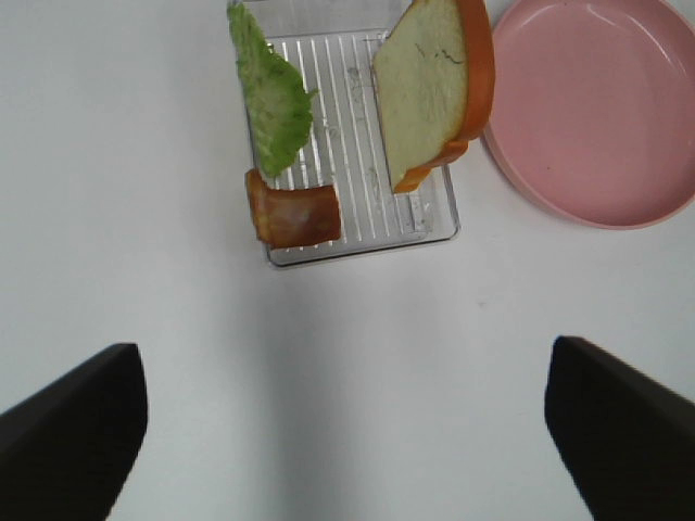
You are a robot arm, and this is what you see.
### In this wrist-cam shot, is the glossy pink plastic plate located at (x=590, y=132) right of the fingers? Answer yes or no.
Yes.

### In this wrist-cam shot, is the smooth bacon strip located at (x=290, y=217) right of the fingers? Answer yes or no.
No.

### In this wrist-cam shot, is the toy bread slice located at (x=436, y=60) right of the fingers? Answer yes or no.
Yes.

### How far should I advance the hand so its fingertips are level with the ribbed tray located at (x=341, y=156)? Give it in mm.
303 millimeters.

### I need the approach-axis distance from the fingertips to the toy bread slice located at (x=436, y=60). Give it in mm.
235 millimeters.

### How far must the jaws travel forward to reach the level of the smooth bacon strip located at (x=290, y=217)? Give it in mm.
269 millimeters.

